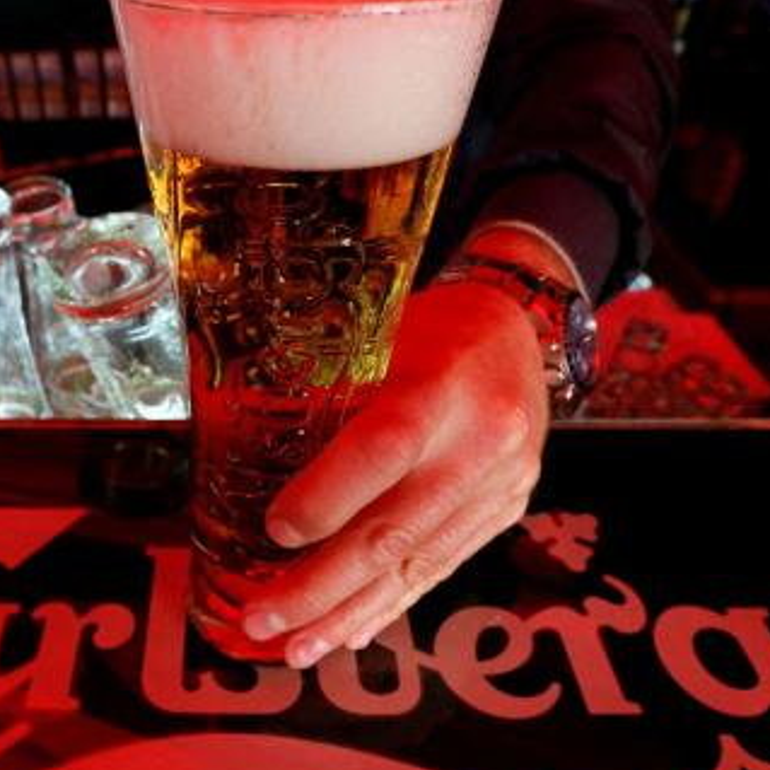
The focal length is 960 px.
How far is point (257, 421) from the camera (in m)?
0.330
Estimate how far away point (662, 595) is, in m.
0.368
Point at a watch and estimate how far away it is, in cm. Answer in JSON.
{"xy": [546, 317], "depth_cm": 41.7}
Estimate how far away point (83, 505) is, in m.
0.407
